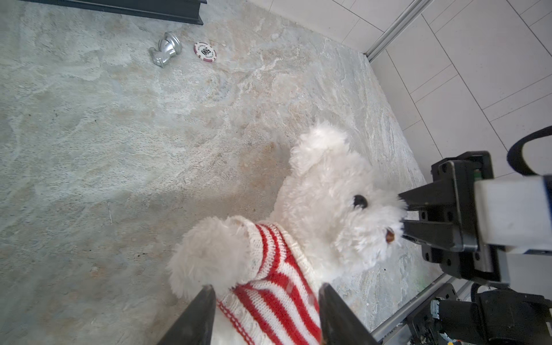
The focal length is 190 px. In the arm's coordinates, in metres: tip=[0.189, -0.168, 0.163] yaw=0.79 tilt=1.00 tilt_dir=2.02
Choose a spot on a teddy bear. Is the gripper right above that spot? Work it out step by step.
Teddy bear: at (332, 228)
Where the gripper would land: (228, 292)
Gap right in the picture ≈ 0.066 m
Gap up in the picture ≈ 0.040 m
Picture right, in the arm's axes = (cos(yaw), sin(yaw)) = (cos(0.79), sin(0.79)) = (0.704, 0.710)
Picture up, in the arm's axes = (-sin(yaw), cos(yaw)) = (-0.710, 0.704)
Move = gap right × picture right + gap up × picture up = 0.066 × (0.704, 0.710) + 0.040 × (-0.710, 0.704) = (0.018, 0.075) m
Goal = tip + move = (0.189, -0.168) + (0.018, 0.075) = (0.207, -0.093) m
Distance to move = √(0.018² + 0.075²) = 0.077 m
Lined up (within 0.02 m)? 0.077 ≥ 0.02, so no
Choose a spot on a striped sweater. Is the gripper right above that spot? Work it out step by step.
Striped sweater: at (269, 307)
Where the gripper would land: (228, 292)
Gap right in the picture ≈ 0.031 m
Gap up in the picture ≈ -0.010 m
Picture right, in the arm's axes = (cos(yaw), sin(yaw)) = (cos(0.79), sin(0.79)) = (0.704, 0.710)
Picture up, in the arm's axes = (-sin(yaw), cos(yaw)) = (-0.710, 0.704)
Move = gap right × picture right + gap up × picture up = 0.031 × (0.704, 0.710) + (-0.010) × (-0.710, 0.704) = (0.029, 0.015) m
Goal = tip + move = (0.189, -0.168) + (0.029, 0.015) = (0.218, -0.153) m
Distance to move = √(0.029² + 0.015²) = 0.033 m
Lined up (within 0.02 m)? 0.033 ≥ 0.02, so no
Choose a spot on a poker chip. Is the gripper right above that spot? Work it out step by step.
Poker chip: at (204, 51)
Where the gripper would land: (228, 292)
Gap right in the picture ≈ -0.046 m
Gap up in the picture ≈ 0.363 m
Picture right, in the arm's axes = (cos(yaw), sin(yaw)) = (cos(0.79), sin(0.79)) = (0.704, 0.710)
Picture up, in the arm's axes = (-sin(yaw), cos(yaw)) = (-0.710, 0.704)
Move = gap right × picture right + gap up × picture up = -0.046 × (0.704, 0.710) + 0.363 × (-0.710, 0.704) = (-0.290, 0.223) m
Goal = tip + move = (0.189, -0.168) + (-0.290, 0.223) = (-0.101, 0.055) m
Distance to move = √((-0.290)² + 0.223²) = 0.366 m
Lined up (within 0.02 m)? 0.366 ≥ 0.02, so no
